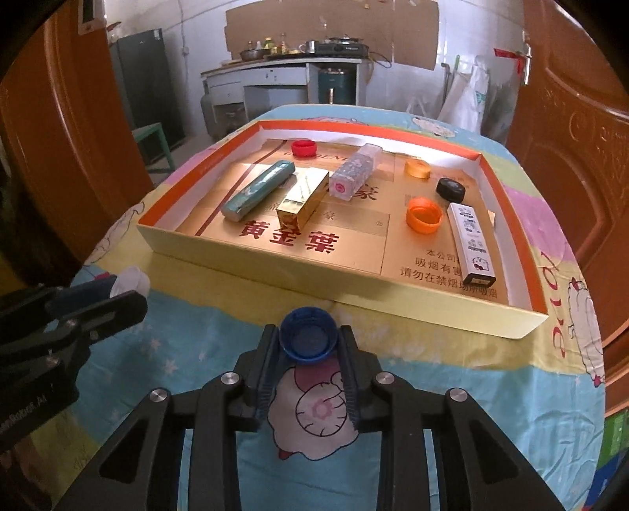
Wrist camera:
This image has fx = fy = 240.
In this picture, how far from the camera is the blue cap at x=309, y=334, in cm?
Approximately 12.4 cm

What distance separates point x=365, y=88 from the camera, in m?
Approximately 1.371 m

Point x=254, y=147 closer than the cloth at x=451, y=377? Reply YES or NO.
NO

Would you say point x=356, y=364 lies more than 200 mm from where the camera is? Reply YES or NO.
NO

